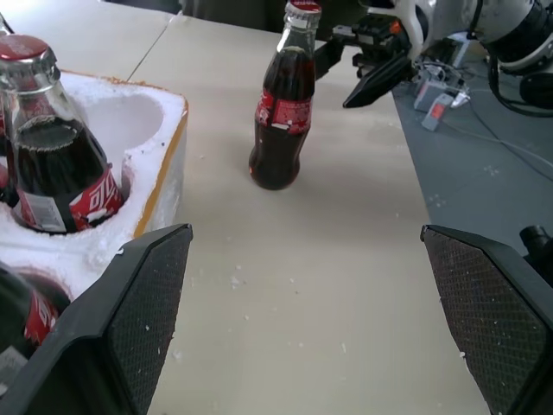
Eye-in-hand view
Is point (45, 317) or is point (140, 117) the farther one from the camera?
point (140, 117)
Nearer to camera: point (16, 347), or point (100, 330)?
point (100, 330)
Compute the depth difference, point (228, 156) minus point (516, 383). Roughly is fine.
about 13 in
What is the distance between the camera and point (490, 276)? Roughly is fine.
about 3 in
Point (100, 330) is how far from point (45, 317)? Roughly is fine.
about 5 in
